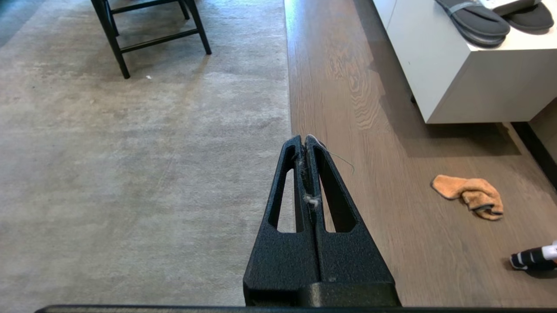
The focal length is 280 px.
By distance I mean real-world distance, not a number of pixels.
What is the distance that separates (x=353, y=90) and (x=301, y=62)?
0.295 metres

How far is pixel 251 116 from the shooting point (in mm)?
1162

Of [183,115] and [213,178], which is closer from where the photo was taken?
[213,178]

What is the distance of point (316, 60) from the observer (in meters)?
1.367

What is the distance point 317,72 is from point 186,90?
60.6 centimetres

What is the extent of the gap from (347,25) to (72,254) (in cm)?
159.4

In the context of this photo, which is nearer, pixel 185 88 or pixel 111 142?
pixel 111 142

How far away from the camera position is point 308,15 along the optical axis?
1593 mm

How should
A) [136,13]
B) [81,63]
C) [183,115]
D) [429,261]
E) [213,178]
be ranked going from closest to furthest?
1. [429,261]
2. [213,178]
3. [183,115]
4. [81,63]
5. [136,13]

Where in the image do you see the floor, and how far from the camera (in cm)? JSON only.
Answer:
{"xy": [374, 208], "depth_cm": 93.4}

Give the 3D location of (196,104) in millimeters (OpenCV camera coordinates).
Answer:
(-354, -241, 1199)

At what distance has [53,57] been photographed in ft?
4.586

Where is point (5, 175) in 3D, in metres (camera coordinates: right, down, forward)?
(-0.986, 0.051, 1.006)

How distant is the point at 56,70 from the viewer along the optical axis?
1341 millimetres

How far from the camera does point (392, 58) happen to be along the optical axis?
137.4 cm

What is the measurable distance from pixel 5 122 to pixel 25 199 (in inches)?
17.33

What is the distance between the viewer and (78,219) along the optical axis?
91.3cm

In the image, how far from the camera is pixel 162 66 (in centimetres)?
134.6
